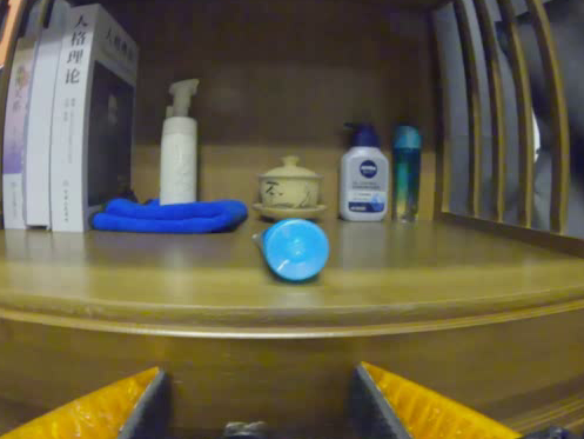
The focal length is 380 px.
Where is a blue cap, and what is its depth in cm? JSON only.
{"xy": [293, 241], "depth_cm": 18.5}
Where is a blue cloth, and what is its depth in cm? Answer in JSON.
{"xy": [188, 218], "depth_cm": 34.4}
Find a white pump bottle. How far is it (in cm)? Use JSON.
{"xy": [179, 130], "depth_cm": 42.2}
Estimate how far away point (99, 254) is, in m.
0.230
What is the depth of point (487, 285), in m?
0.165
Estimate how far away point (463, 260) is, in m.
0.226
